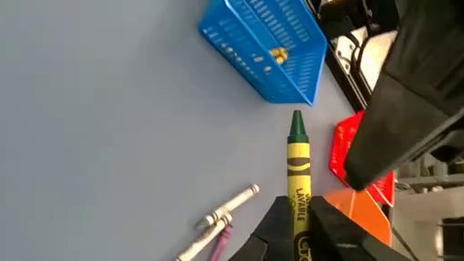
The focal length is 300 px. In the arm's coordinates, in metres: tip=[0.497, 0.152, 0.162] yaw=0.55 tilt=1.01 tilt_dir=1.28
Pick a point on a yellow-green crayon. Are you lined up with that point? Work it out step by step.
Yellow-green crayon: at (299, 146)
Going straight down, the gripper lands at: (108, 225)
Error right in the picture ≈ -0.004 m
Error up in the picture ≈ 0.024 m
Picture right, in the arm's axes = (cos(yaw), sin(yaw)) = (cos(0.55), sin(0.55)) = (0.853, 0.523)
Picture up, in the arm's axes = (-sin(yaw), cos(yaw)) = (-0.523, 0.853)
Move = error right * picture right + error up * picture up = -0.004 * (0.853, 0.523) + 0.024 * (-0.523, 0.853) = (-0.016, 0.018) m
New position = tip + move = (0.497, 0.152) + (-0.016, 0.018) = (0.481, 0.170) m
Distance to move = sqrt((-0.016)^2 + 0.018^2) = 0.024 m
Lined up (within 0.02 m)? 0.024 >= 0.02, so no
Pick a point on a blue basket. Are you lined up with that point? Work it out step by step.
Blue basket: at (262, 24)
Going straight down, the gripper lands at: (108, 225)
Error right in the picture ≈ 0.149 m
Error up in the picture ≈ 0.250 m
Picture right, in the arm's axes = (cos(yaw), sin(yaw)) = (cos(0.55), sin(0.55)) = (0.853, 0.523)
Picture up, in the arm's axes = (-sin(yaw), cos(yaw)) = (-0.523, 0.853)
Move = error right * picture right + error up * picture up = 0.149 * (0.853, 0.523) + 0.250 * (-0.523, 0.853) = (-0.004, 0.291) m
New position = tip + move = (0.497, 0.152) + (-0.004, 0.291) = (0.493, 0.443) m
Distance to move = sqrt((-0.004)^2 + 0.291^2) = 0.291 m
Lined up (within 0.02 m)? 0.291 >= 0.02, so no
